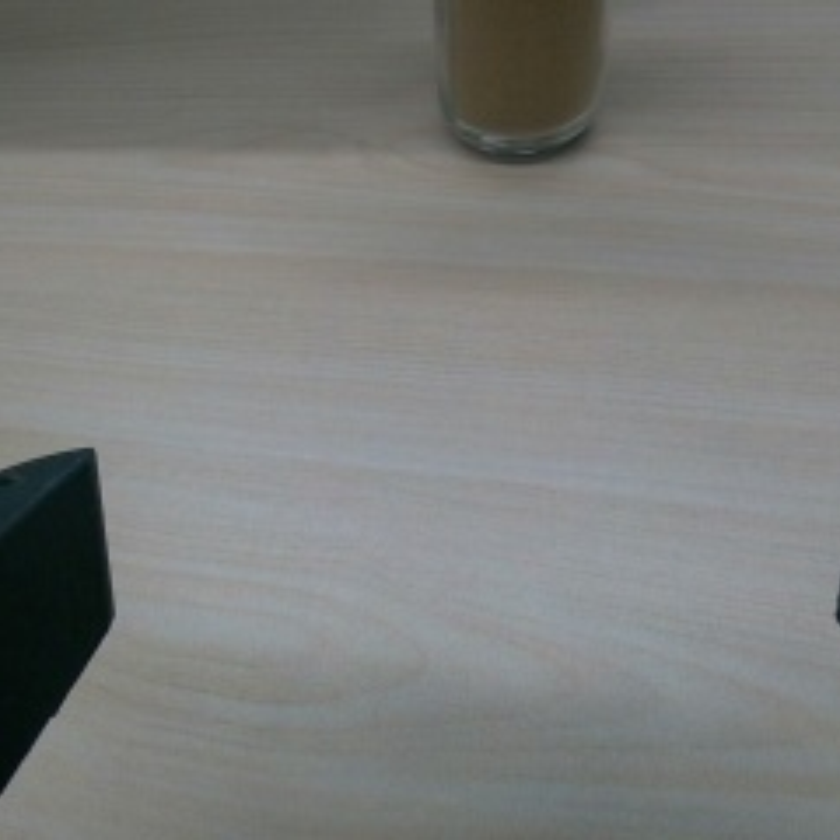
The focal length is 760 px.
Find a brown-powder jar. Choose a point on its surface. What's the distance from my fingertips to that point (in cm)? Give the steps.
Where the fingertips would meet: pixel (460, 478), depth ≈ 11.2 cm
Brown-powder jar: pixel (519, 43), depth ≈ 22.7 cm
Forward = object depth - fingertip depth = 22.7 - 11.2 = 11.5 cm
Right of the fingertips ≈ 2.7 cm
Down from the fingertips ≈ -12.2 cm
Total distance = √(forward² + right² + down²) = √(11.5² + 2.7² + (-12.2)²) = 17.0 cm
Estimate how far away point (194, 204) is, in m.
0.257
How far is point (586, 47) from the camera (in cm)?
23.3
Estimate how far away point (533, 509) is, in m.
0.167
